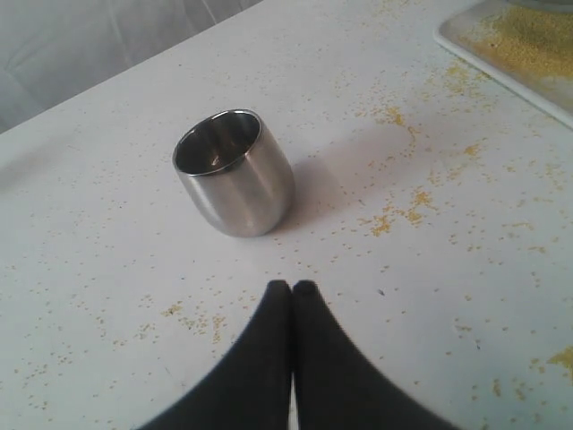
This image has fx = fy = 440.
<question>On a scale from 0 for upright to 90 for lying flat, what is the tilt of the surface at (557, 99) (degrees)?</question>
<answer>Around 84°</answer>
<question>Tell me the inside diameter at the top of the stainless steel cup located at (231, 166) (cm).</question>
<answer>Around 6.1 cm</answer>
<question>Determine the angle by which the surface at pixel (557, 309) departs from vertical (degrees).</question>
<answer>Around 90°</answer>
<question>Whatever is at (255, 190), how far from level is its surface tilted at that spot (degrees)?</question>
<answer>Around 88°</answer>
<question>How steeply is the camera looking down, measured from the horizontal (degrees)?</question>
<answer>Around 43°</answer>
